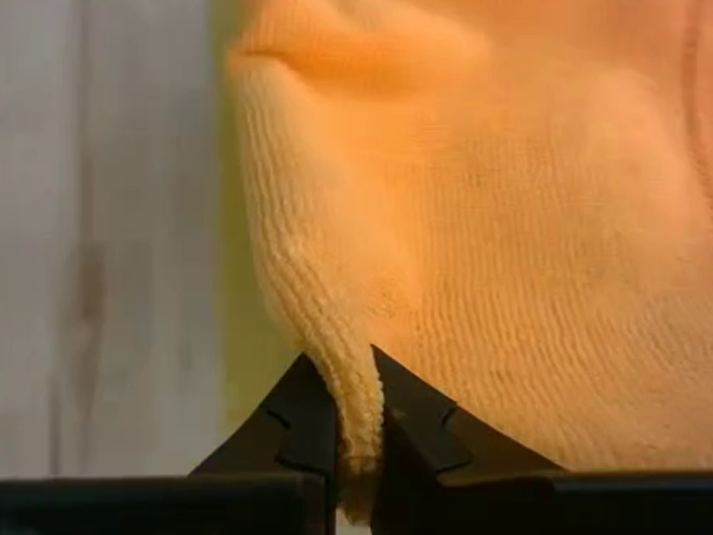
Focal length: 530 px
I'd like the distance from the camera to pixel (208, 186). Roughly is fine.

21 cm.

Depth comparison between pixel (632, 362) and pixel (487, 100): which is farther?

Pixel (487, 100).

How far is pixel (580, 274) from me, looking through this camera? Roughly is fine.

16 cm.

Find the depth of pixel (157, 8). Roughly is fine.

23 cm.

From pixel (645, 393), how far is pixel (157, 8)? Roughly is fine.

24 cm.

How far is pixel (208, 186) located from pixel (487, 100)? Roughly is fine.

11 cm.

